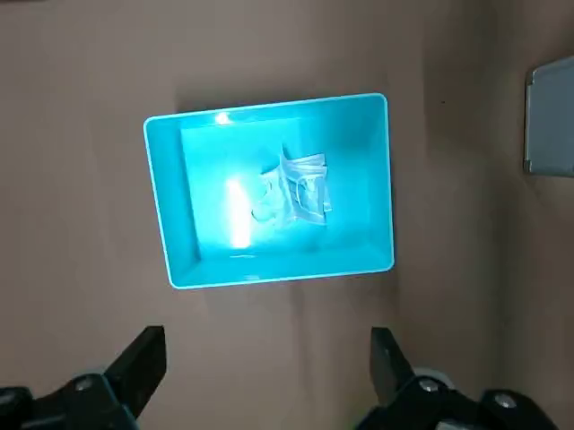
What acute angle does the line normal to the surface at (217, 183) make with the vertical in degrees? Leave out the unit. 0
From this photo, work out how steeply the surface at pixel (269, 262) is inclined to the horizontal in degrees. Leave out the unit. 84
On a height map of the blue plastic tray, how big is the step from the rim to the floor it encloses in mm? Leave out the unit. 91
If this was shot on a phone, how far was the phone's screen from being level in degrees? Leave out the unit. 10
